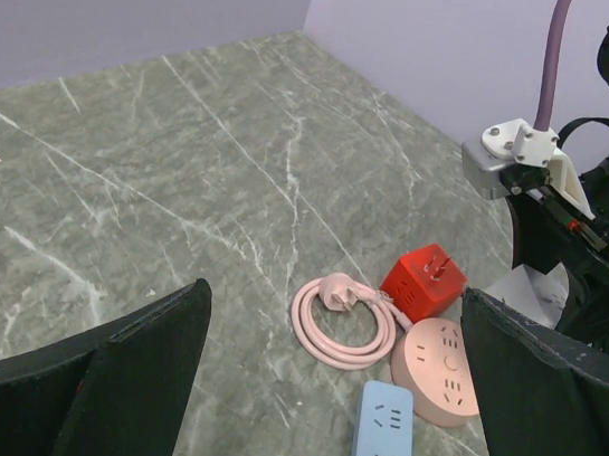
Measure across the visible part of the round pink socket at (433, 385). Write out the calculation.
Real size ≈ 9.7 cm
Edge pixels: (419, 321), (442, 426)
Size in pixels = sqrt((442 - 419)^2 + (426 - 321)^2) = 107 px
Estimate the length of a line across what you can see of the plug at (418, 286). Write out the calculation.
Real size ≈ 7.3 cm
Edge pixels: (397, 307), (450, 258)
Size in pixels = sqrt((450 - 397)^2 + (307 - 258)^2) = 72 px
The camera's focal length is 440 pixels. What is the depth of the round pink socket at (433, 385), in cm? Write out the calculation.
Depth = focal length * real size / size in pixels = 440 * 9.7 / 107 = 39.9 cm
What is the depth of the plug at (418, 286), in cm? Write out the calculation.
Depth = focal length * real size / size in pixels = 440 * 7.3 / 72 = 44.6 cm
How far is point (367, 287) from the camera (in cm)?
45.4
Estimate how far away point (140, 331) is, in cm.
10.1
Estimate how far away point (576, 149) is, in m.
0.731
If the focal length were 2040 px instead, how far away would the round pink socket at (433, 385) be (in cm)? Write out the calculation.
Depth = focal length * real size / size in pixels = 2040 * 9.7 / 107 = 184.9 cm
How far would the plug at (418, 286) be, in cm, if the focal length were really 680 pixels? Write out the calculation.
Depth = focal length * real size / size in pixels = 680 * 7.3 / 72 = 68.9 cm
